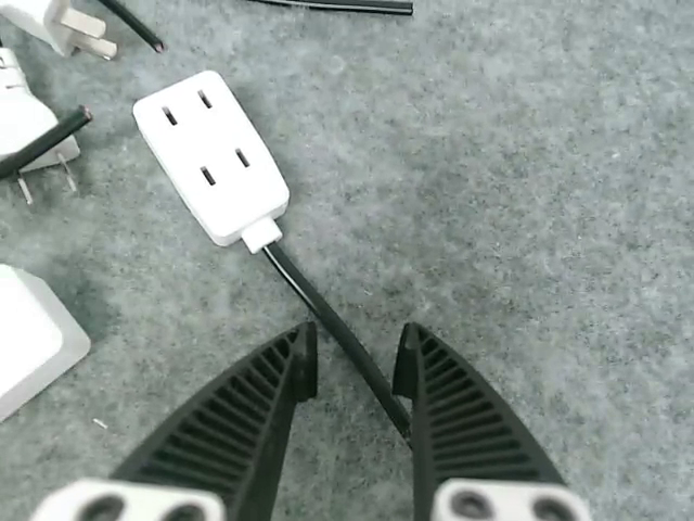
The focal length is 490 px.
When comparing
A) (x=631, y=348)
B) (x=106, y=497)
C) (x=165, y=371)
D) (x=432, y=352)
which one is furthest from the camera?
(x=631, y=348)

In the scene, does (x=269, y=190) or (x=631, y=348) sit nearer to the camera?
(x=269, y=190)

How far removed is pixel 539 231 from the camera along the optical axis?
7.12 inches

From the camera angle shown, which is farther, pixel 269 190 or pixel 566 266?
pixel 566 266

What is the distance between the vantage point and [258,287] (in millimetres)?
160

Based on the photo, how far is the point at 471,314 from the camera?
168 millimetres

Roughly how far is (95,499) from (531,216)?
0.528 ft

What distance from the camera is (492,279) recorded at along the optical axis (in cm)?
17.3

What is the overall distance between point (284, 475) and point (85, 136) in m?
0.128

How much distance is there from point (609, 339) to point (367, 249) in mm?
90

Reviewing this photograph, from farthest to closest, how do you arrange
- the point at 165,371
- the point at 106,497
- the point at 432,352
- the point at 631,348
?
the point at 631,348
the point at 165,371
the point at 432,352
the point at 106,497

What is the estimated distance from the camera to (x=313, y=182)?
0.174 meters

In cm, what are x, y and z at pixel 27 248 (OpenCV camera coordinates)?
(-9.8, -0.2, 15.4)

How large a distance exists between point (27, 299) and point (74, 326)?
16mm

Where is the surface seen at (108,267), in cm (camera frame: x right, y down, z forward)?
(-7.3, 0.4, 15.5)

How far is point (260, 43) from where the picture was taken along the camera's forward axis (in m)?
0.188

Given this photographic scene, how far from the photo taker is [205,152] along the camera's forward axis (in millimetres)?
148

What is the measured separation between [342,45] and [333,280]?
9.5 cm

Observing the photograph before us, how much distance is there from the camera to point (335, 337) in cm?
15.5

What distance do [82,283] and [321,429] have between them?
0.282ft

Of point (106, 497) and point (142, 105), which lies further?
point (142, 105)

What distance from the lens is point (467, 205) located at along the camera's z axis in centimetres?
18.0

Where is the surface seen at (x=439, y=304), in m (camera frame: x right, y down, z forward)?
(0.033, 0.017, 0.167)
